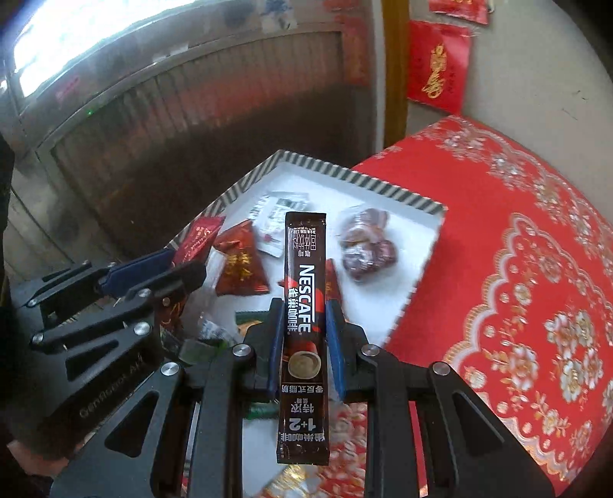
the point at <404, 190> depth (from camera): 9 in
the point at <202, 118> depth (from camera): 13 in
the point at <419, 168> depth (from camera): 12 in
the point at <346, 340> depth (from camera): 3 in
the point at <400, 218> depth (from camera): 10 in
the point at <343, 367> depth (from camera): 3 in
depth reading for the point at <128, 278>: 5 in
